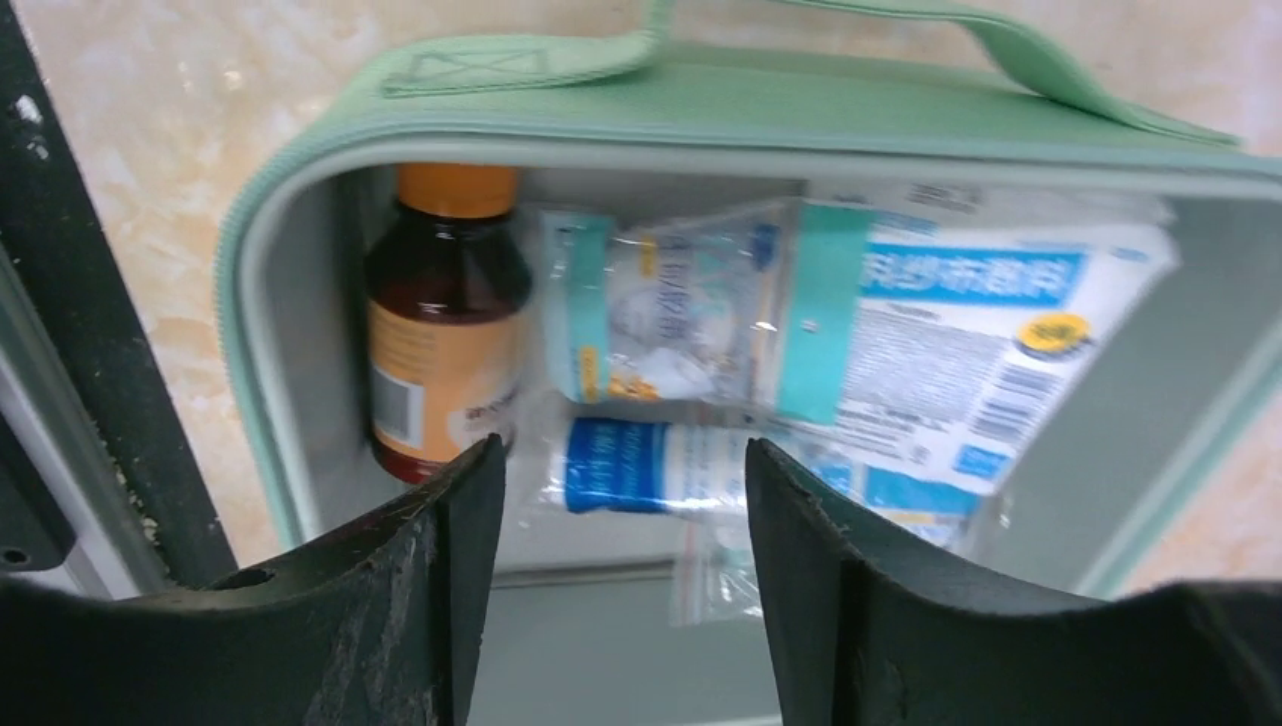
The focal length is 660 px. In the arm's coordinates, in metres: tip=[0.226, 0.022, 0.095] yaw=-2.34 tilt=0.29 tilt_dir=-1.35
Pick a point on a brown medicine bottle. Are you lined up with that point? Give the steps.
Brown medicine bottle: at (446, 273)
Spot straight below the gripper: (594, 315)
Gap right in the image ≈ -0.038 m
Gap up in the image ≈ 0.027 m
Image right, in the arm's axes = (cos(yaw), sin(yaw)) = (cos(-2.34), sin(-2.34)) = (-0.696, -0.718)
Image up, in the arm's axes = (-sin(yaw), cos(yaw)) = (0.718, -0.696)
Move = gap right * image right + gap up * image up = -0.038 * (-0.696, -0.718) + 0.027 * (0.718, -0.696) = (0.046, 0.008) m
Target = tip + move = (0.226, 0.022) + (0.046, 0.008) = (0.272, 0.030) m
Distance to move = sqrt(0.046^2 + 0.008^2) = 0.047 m
Lined up (within 0.02 m)? 0.047 >= 0.02, so no
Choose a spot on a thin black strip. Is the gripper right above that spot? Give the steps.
Thin black strip: at (50, 230)
Spot straight below the gripper: (594, 315)
Gap right in the image ≈ -0.157 m
Gap up in the image ≈ 0.022 m
Image right, in the arm's axes = (cos(yaw), sin(yaw)) = (cos(-2.34), sin(-2.34)) = (-0.696, -0.718)
Image up, in the arm's axes = (-sin(yaw), cos(yaw)) = (0.718, -0.696)
Move = gap right * image right + gap up * image up = -0.157 * (-0.696, -0.718) + 0.022 * (0.718, -0.696) = (0.125, 0.097) m
Target = tip + move = (0.226, 0.022) + (0.125, 0.097) = (0.351, 0.119) m
Distance to move = sqrt(0.125^2 + 0.097^2) = 0.158 m
Lined up (within 0.02 m)? 0.158 >= 0.02, so no
